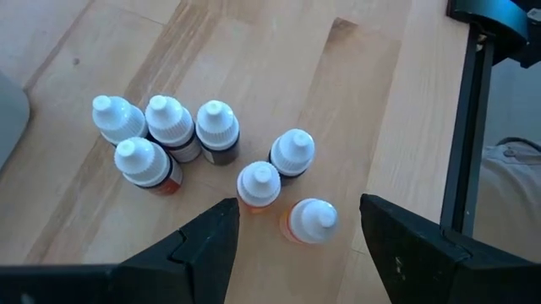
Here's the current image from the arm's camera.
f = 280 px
From the end effector fingertips to the orange bottle it is 13 mm.
The arm brings its fingertips to the black frame rail by translating the gripper 108 mm right, 15 mm up and 67 mm forward.
